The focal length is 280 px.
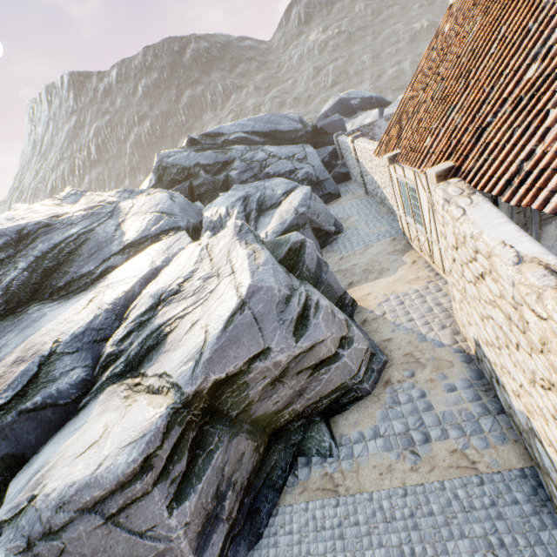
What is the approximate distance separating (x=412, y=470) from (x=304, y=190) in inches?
440

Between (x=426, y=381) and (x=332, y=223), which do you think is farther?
(x=332, y=223)

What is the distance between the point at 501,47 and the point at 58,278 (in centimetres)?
1402

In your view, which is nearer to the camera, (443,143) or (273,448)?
(273,448)

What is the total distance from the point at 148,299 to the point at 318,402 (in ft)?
14.2

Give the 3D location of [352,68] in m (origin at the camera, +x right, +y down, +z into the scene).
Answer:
(15.72, -44.93, 59.53)

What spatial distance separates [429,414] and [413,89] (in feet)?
28.8

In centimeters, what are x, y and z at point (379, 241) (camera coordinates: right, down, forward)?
(386, -141, 1061)

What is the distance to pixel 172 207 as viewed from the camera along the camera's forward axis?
12.7m

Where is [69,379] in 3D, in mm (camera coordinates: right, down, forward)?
(-4316, 2091, 5742)

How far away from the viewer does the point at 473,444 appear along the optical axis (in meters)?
4.10

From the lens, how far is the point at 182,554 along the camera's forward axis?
357 centimetres

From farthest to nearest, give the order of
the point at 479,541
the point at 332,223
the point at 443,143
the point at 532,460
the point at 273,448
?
the point at 332,223, the point at 443,143, the point at 273,448, the point at 532,460, the point at 479,541

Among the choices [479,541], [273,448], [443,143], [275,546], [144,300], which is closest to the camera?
[479,541]

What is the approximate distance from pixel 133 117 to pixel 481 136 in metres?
97.8

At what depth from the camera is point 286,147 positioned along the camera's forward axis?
1939cm

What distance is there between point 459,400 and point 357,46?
8684cm

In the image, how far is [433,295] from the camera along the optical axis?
701cm

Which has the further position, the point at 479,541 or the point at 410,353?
the point at 410,353

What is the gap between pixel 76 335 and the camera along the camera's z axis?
6.79 meters

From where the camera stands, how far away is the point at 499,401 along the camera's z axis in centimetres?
438

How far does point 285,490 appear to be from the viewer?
183 inches

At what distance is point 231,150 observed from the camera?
19.6 meters
